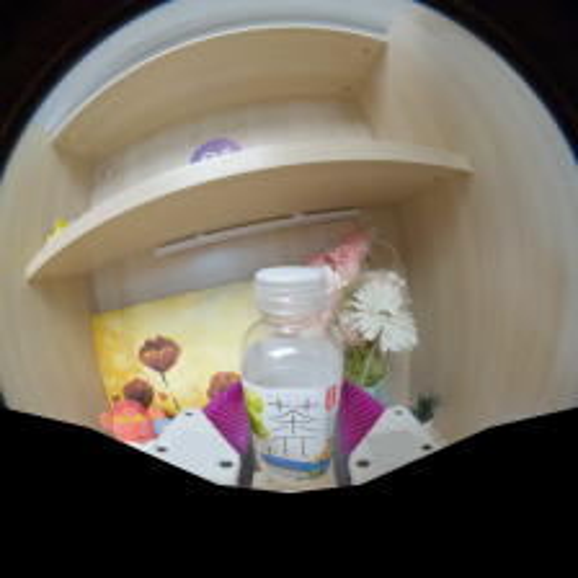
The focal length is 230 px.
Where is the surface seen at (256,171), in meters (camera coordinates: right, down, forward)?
(-0.030, -0.104, 0.182)

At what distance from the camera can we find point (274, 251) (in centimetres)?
43.1

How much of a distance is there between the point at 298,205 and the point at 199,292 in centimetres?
23.3

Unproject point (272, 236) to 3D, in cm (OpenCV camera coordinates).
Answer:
(-3.4, -10.1, 43.0)

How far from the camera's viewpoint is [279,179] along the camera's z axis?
8.34 inches

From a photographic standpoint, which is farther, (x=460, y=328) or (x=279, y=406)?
(x=460, y=328)

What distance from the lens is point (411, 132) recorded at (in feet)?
0.92

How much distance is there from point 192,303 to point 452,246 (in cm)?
46.2

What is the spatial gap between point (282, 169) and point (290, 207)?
15.6 centimetres

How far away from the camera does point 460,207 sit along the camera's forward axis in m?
0.24

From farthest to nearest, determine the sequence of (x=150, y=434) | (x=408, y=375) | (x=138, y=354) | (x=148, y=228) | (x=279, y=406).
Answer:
(x=408, y=375)
(x=138, y=354)
(x=150, y=434)
(x=148, y=228)
(x=279, y=406)

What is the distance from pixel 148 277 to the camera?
1.378 feet

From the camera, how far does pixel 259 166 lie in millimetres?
177

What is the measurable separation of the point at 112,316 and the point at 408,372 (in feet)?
2.34

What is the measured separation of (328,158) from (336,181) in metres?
0.07

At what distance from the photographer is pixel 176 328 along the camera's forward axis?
384 millimetres

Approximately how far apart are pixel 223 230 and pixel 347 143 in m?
0.28

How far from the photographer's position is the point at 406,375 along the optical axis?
0.47 metres

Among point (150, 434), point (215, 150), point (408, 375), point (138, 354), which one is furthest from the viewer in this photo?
point (408, 375)

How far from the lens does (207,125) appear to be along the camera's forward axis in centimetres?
39.6

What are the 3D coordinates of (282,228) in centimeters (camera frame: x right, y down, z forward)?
(-1.4, -11.7, 42.9)

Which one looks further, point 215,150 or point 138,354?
point 215,150

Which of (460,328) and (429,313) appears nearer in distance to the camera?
(460,328)
